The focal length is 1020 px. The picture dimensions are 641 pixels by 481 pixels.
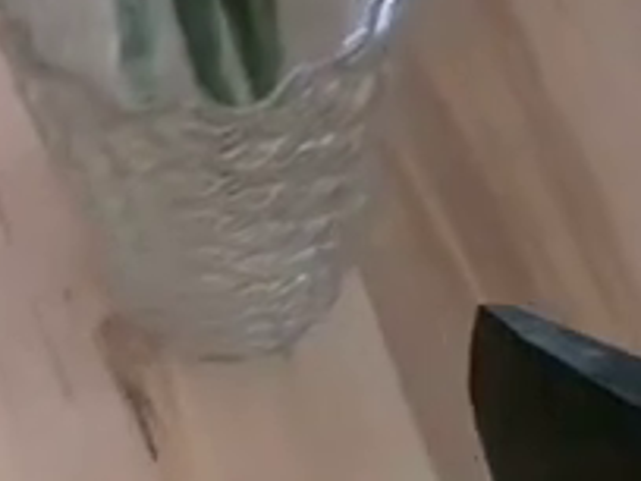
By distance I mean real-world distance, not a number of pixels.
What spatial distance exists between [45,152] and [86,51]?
5.00 inches

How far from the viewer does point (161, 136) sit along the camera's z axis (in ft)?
0.38

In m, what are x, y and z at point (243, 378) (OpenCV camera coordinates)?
(-0.017, 0.028, 0.213)

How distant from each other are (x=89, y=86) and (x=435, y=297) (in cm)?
12.6

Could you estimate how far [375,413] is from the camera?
213mm

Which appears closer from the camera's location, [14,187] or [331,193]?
[331,193]

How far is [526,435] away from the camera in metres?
0.10

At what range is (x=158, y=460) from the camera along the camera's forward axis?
0.21 meters

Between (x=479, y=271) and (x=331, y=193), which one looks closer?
(x=331, y=193)

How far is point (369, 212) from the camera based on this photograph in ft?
0.75

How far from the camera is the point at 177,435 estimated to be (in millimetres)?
209

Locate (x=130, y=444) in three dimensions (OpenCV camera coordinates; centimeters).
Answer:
(-3.9, 4.2, 20.7)

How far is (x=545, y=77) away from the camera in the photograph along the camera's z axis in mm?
240

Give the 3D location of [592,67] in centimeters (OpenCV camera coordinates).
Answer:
(5.8, -3.9, 24.2)

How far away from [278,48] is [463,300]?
0.12 metres

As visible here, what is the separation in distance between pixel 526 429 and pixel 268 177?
4.5 cm

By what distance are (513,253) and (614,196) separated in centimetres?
2.5

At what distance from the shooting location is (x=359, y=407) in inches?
8.39

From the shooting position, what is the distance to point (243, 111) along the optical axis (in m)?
0.11

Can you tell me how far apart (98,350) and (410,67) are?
0.10 meters
